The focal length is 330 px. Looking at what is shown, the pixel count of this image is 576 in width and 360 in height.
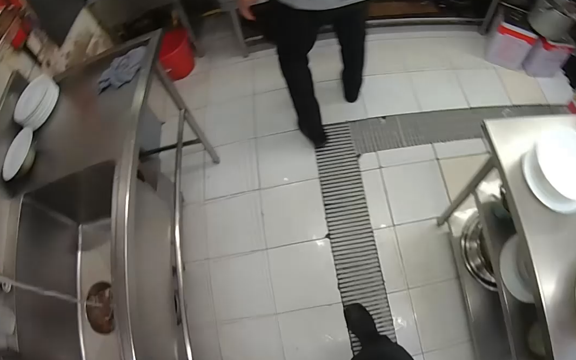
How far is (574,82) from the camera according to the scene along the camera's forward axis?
5.275 feet

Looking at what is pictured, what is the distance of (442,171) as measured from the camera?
1.487 meters

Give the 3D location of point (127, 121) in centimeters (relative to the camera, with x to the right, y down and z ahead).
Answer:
(-46.1, -17.2, 85.5)

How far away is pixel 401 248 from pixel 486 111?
0.949 metres

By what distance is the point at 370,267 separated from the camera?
54.50 inches

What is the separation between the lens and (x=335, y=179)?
5.151 ft

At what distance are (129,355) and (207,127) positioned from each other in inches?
56.51

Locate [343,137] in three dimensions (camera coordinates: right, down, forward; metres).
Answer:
(0.272, -0.212, 1.647)

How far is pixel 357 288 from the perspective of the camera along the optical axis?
4.462ft

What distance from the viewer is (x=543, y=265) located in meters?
0.540

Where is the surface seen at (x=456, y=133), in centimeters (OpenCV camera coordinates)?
(85.0, -25.9, 154.7)

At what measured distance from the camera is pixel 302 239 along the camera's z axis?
1457 millimetres

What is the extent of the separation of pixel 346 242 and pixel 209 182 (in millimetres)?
750

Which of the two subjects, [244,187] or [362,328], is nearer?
[362,328]

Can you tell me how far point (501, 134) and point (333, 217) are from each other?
925 millimetres

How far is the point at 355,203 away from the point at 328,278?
1.224ft

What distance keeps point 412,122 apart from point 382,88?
0.831 ft

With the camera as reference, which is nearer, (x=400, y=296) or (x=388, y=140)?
(x=400, y=296)

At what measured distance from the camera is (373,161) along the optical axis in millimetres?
1563

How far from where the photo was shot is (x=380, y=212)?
1473 millimetres
